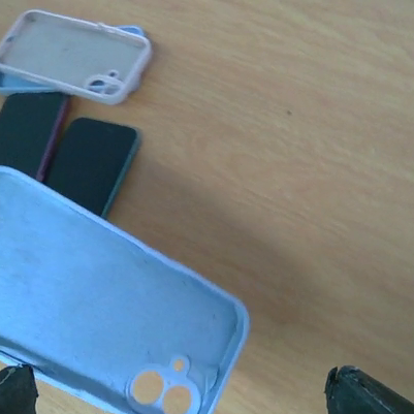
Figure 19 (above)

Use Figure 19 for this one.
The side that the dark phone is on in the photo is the left.
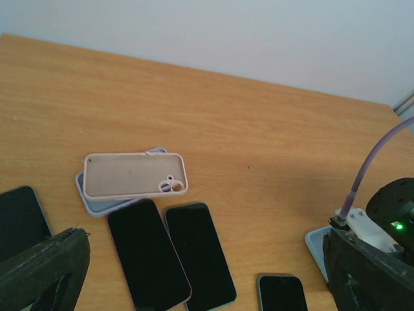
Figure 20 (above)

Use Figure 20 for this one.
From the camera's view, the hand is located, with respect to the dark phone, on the left.
